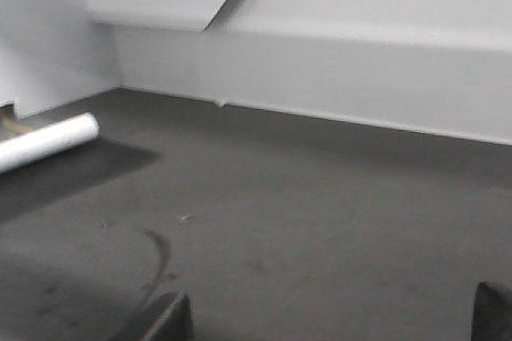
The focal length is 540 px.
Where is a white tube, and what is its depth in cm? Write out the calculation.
Position in the image: (13, 153)
Edges: (29, 133), (38, 158)
Size in pixels = √((38 − 29)² + (158 − 133)²) = 27 px
Real size ≈ 3.5 cm
Depth = focal length × real size ÷ size in pixels = 540 × 3.5 ÷ 27 = 70.0 cm
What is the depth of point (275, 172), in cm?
71.4
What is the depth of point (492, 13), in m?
0.733
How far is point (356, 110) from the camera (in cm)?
89.0
